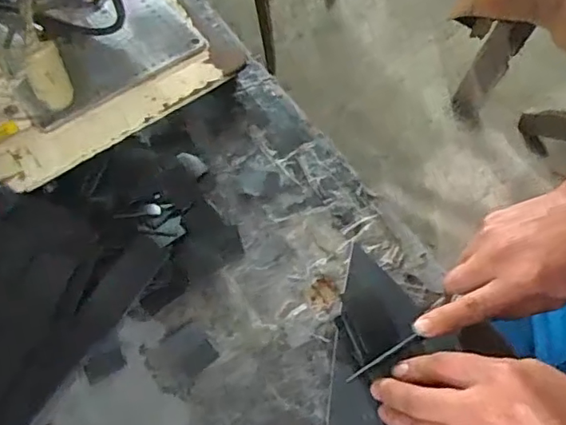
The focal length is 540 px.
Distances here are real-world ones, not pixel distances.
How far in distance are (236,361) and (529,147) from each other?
1.352m

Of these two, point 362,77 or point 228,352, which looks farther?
point 362,77

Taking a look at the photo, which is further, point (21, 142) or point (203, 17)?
point (203, 17)

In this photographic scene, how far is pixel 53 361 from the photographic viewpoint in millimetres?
382

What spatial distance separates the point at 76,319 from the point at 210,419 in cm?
12.3

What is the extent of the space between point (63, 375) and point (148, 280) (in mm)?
92

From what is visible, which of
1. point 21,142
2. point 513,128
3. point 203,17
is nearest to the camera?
point 21,142

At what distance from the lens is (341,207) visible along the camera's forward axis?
0.485 meters

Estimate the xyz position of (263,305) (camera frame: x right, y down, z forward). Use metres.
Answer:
(-0.015, 0.075, 0.436)

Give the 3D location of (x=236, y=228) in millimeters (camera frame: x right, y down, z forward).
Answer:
(-40, 14, 467)

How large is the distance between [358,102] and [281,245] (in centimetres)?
118.1

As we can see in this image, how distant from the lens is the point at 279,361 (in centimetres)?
41.1

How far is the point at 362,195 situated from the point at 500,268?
0.491ft

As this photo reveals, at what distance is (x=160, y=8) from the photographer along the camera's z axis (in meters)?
0.551

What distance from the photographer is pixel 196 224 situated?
1.507 feet

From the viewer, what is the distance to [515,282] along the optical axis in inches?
14.67

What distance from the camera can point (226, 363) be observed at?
40.5cm

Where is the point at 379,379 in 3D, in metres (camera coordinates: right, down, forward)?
(0.067, 0.116, 0.383)

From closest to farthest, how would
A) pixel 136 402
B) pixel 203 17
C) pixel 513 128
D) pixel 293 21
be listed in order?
pixel 136 402 → pixel 203 17 → pixel 513 128 → pixel 293 21

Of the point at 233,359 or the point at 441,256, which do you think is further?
the point at 441,256

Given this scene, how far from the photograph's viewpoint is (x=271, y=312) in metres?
0.433

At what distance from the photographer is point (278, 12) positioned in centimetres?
173.1

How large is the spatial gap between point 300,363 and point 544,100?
141.8cm
